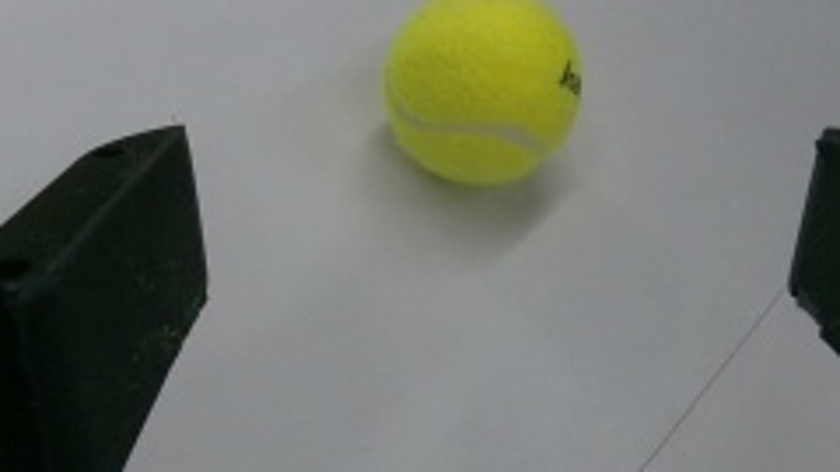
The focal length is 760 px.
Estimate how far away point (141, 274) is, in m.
0.085
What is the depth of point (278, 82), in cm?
28.7
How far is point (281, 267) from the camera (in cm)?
23.7
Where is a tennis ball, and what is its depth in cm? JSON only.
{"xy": [484, 54], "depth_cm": 22.8}
